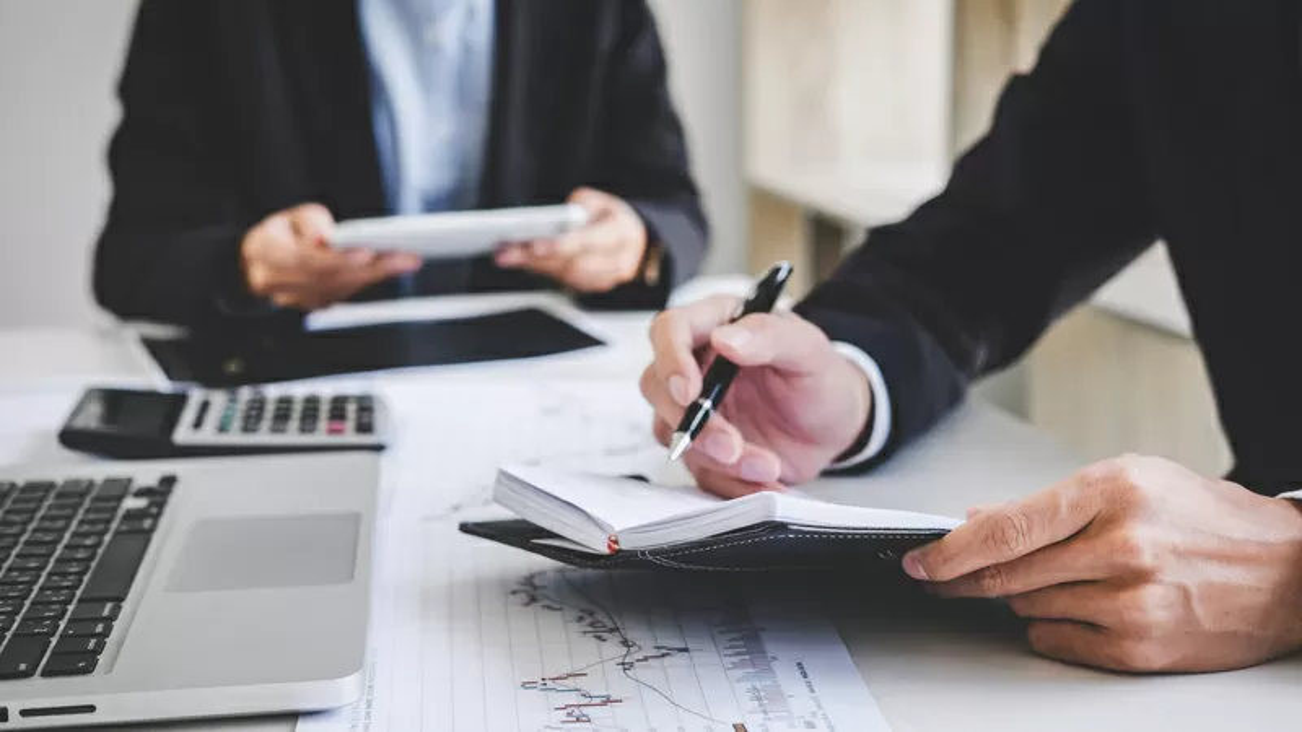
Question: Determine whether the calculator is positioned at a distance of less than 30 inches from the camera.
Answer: nope

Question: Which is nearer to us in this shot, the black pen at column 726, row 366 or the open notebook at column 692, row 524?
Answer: the open notebook

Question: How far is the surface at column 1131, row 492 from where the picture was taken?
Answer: 30.9 inches

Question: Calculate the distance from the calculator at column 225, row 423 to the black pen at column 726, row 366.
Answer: 11.5 inches

